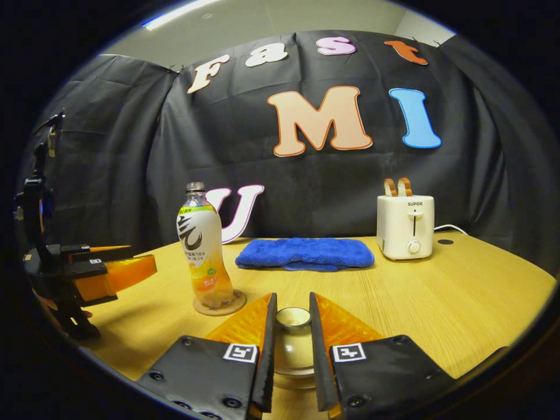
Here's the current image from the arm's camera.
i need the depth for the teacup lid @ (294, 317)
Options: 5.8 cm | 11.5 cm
11.5 cm
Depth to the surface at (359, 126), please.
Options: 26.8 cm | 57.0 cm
57.0 cm
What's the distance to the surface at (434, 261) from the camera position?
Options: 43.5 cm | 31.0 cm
31.0 cm
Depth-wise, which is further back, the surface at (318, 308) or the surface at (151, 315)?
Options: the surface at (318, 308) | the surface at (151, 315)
the surface at (151, 315)
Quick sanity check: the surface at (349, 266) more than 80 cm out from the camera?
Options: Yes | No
No
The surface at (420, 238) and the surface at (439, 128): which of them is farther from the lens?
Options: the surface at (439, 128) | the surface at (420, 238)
the surface at (439, 128)
